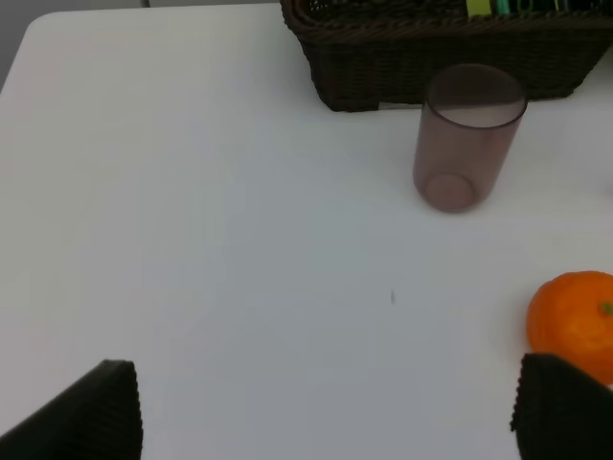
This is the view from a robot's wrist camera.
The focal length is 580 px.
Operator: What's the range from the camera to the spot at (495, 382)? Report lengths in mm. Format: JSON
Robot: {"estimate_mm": 379}
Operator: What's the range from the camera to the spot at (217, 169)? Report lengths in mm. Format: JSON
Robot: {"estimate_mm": 510}
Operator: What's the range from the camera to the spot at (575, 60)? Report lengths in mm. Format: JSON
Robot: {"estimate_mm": 484}
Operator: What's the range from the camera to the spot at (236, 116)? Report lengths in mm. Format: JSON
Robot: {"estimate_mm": 554}
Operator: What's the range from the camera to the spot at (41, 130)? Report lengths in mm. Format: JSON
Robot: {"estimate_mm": 547}
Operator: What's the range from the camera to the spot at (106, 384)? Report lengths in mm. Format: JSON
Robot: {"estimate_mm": 99}
